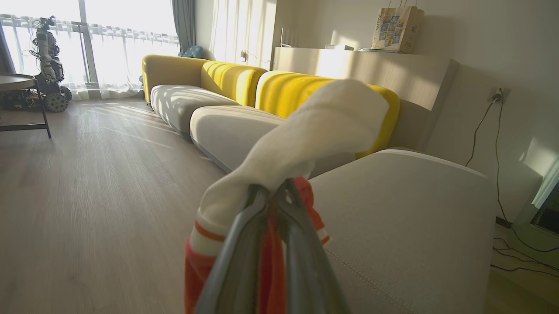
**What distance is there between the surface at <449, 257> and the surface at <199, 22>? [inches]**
Just about 153.0in.

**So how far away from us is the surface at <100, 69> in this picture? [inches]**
The surface at <100, 69> sits about 109.7in away.

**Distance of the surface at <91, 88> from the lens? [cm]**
277.7cm or so.

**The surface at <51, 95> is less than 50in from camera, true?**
No

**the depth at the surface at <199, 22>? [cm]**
I'd say 324.3cm.

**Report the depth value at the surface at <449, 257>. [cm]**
Estimated at 48.1cm.

